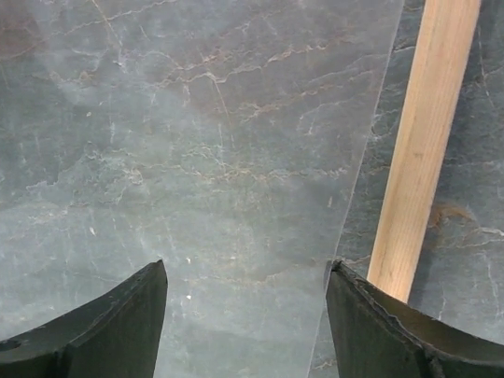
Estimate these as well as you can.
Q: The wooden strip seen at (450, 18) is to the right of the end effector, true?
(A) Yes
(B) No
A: A
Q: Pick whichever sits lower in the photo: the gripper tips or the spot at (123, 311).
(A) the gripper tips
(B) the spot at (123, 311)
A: B
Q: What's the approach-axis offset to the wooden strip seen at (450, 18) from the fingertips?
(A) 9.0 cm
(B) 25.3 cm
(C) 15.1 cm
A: A
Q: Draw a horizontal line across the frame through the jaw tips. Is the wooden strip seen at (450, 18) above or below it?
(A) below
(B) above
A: B
